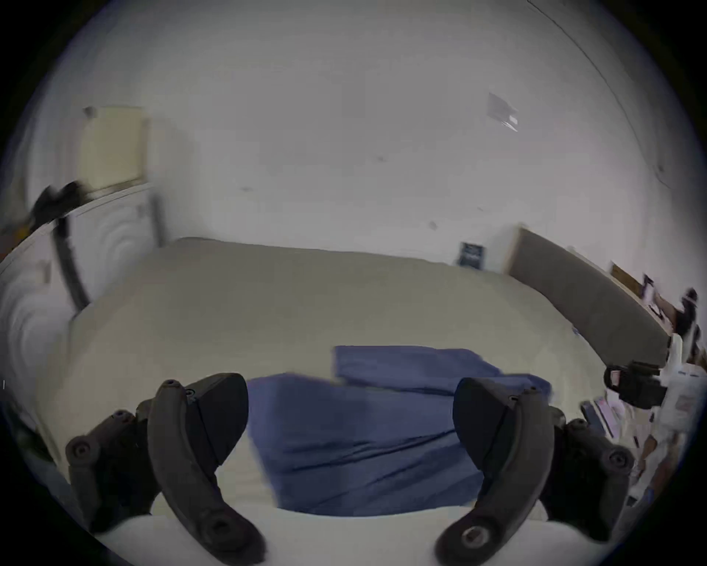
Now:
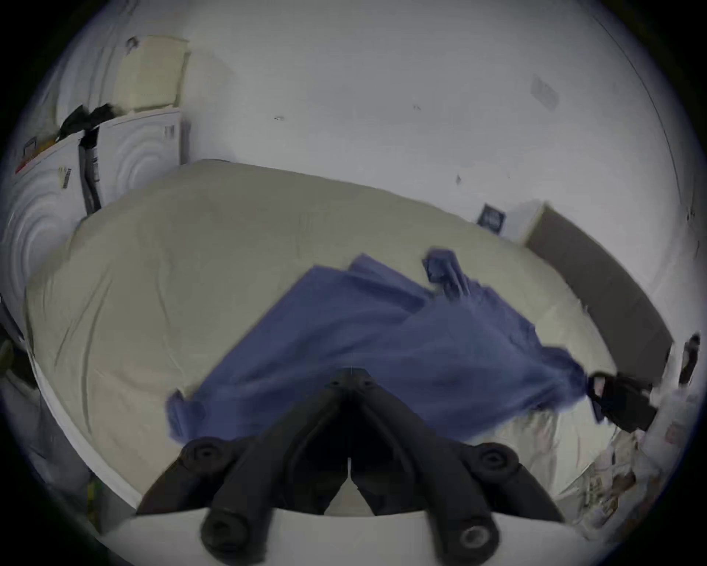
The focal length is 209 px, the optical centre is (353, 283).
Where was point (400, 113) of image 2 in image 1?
[369, 170]
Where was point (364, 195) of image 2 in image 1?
[346, 265]
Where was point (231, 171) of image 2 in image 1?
[210, 255]
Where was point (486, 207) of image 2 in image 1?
[464, 245]
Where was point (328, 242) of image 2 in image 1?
[326, 351]
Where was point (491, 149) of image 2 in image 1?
[461, 188]
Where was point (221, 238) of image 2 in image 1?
[225, 365]
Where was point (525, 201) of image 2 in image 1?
[500, 229]
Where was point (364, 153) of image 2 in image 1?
[339, 217]
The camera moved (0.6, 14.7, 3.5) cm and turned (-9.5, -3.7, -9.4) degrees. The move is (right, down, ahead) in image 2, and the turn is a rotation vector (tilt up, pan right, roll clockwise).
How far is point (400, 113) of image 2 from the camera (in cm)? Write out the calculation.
Match in image 1: (369, 170)
Lens distortion: too large to triangulate
Depth ~ 75.2 cm
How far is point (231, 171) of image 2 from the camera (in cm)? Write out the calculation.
Match in image 1: (210, 255)
Lens distortion: too large to triangulate
Depth ~ 72.7 cm
